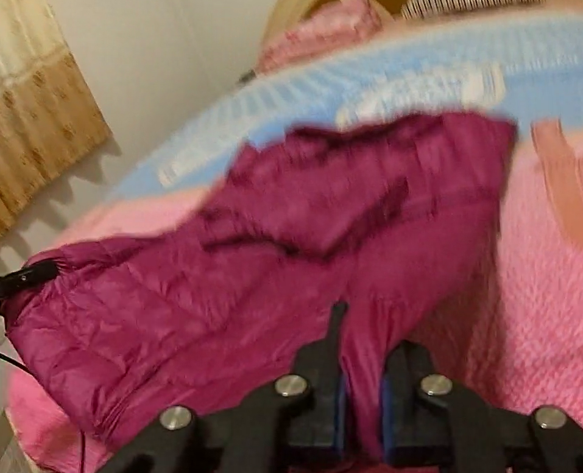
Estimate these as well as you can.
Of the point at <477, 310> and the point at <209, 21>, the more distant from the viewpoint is the point at <209, 21>.
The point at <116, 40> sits 6.0 feet from the camera.
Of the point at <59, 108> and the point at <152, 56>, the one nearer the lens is the point at <59, 108>.
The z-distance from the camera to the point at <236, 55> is 7.4 feet.
